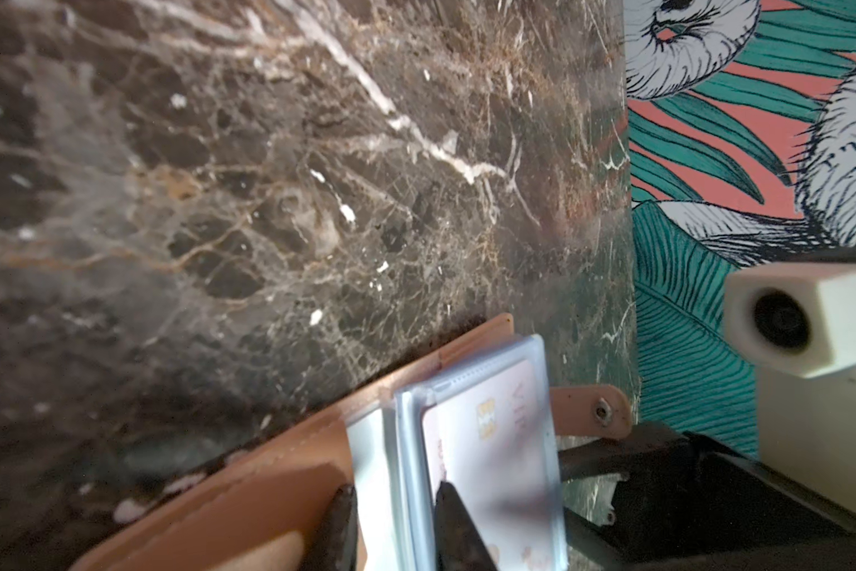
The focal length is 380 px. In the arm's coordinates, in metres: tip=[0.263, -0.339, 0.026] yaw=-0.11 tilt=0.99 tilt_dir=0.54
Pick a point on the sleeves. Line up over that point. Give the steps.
Sleeves: pixel (408, 429)
Where the gripper would land: (347, 490)
Error right in the image ≈ 0.015 m
Error up in the image ≈ 0.014 m
Image right, in the arm's axes = (cos(yaw), sin(yaw)) = (cos(-0.11), sin(-0.11)) = (0.994, -0.110)
Image up, in the arm's axes = (-sin(yaw), cos(yaw)) = (0.110, 0.994)
Move = error right × image right + error up × image up = 0.015 × (0.994, -0.110) + 0.014 × (0.110, 0.994) = (0.016, 0.012) m
Target = tip + move = (0.263, -0.339) + (0.016, 0.012) = (0.279, -0.327) m
Length of the move = √(0.016² + 0.012²) = 0.02000 m
Lined up before moving (within 0.02 m)? 0.02000 ≥ 0.02, so no
